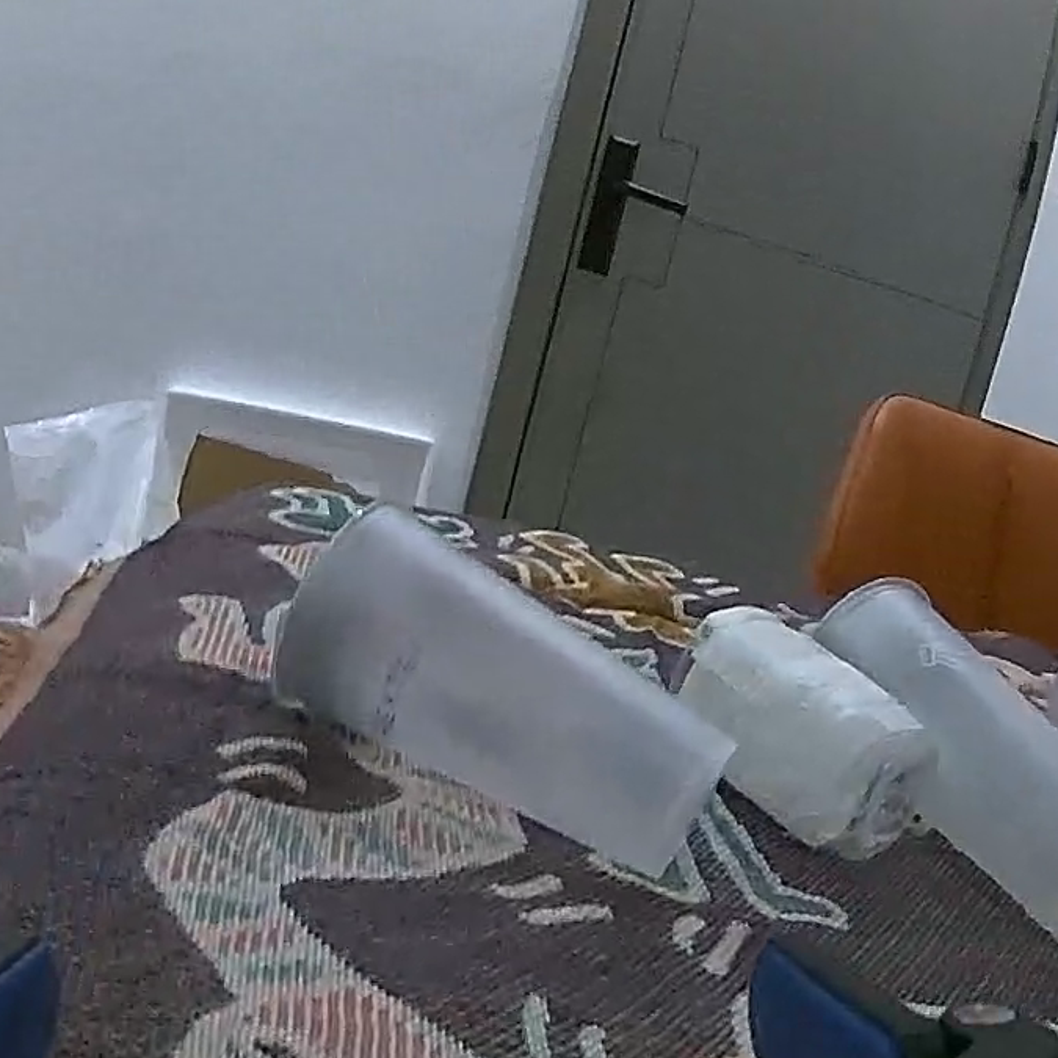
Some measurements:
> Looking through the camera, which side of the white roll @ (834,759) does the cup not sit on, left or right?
right
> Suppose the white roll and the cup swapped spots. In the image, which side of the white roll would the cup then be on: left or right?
right
